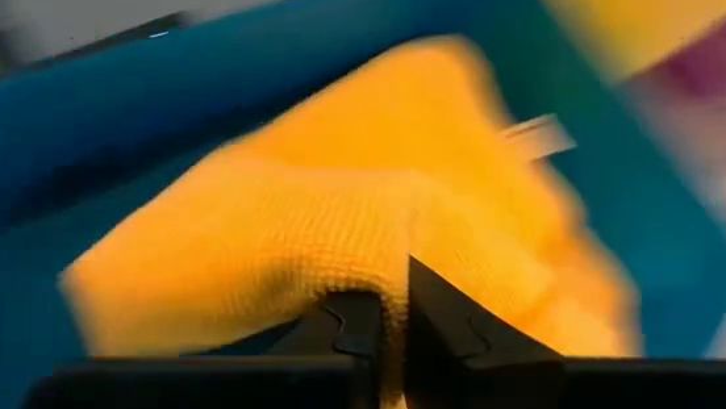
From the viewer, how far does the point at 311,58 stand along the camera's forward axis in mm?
181

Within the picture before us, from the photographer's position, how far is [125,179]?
0.535 feet

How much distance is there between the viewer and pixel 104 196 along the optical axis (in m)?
0.159

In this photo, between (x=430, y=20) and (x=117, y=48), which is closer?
(x=117, y=48)

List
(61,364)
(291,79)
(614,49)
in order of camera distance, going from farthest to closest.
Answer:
(614,49) → (291,79) → (61,364)

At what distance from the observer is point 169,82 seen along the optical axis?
0.464 feet

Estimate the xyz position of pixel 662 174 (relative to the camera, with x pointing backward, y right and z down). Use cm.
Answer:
(-19.6, 13.6, -1.4)

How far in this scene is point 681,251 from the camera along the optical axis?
0.654 feet

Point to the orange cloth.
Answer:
[363,225]

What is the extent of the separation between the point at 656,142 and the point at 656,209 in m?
0.032

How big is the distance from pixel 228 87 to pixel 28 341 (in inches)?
4.41

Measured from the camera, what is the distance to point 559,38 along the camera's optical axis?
0.200 m

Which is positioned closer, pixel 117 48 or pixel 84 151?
pixel 117 48

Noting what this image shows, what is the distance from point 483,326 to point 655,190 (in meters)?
0.178

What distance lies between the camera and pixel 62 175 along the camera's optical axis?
0.148 m

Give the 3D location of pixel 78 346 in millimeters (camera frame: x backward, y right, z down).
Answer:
(-140, -96, 48)

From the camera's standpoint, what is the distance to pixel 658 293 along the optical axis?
19.9 cm

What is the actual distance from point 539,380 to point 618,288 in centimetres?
20.6
